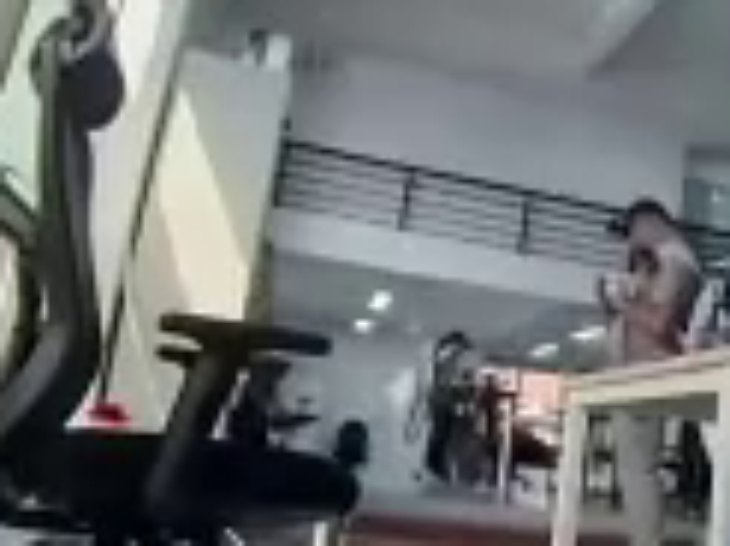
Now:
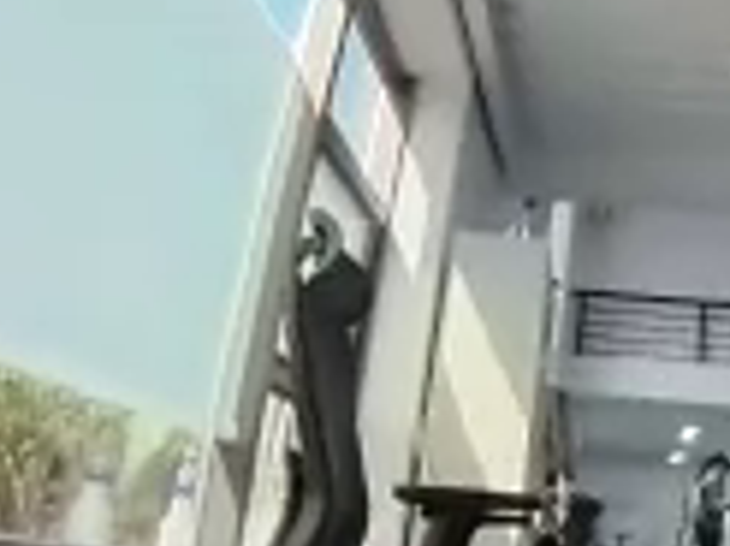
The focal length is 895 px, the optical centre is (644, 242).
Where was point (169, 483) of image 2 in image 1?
out of view
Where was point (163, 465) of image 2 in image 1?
out of view
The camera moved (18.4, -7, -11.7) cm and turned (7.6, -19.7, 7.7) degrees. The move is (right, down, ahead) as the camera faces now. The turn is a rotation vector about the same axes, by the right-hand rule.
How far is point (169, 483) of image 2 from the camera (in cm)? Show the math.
Same point in image 1: out of view, so can't triangulate
Depth ≈ 209.6 cm
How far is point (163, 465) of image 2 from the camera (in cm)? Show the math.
Same point in image 1: out of view, so can't triangulate
Depth ≈ 211.2 cm
